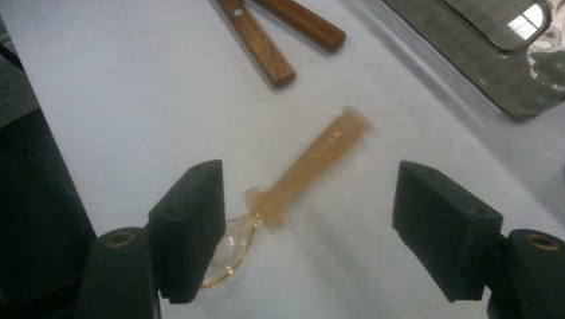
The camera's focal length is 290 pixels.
The distance from the camera to the surface at [444, 253] is 7.4cm.
The surface at [61, 95] appears at a camera distance of 19.8cm.
The photo places the surface at [110, 145] at a depth of 18.5cm.
Measured from the camera, the surface at [360, 111] is 18.3cm away.
From where the picture was taken, the surface at [550, 185] is about 16.4cm away.
Seen from the camera, the surface at [325, 263] lies at a depth of 15.8cm.
As the crow flies, the surface at [360, 111] to the surface at [550, 185] is 11.4cm.
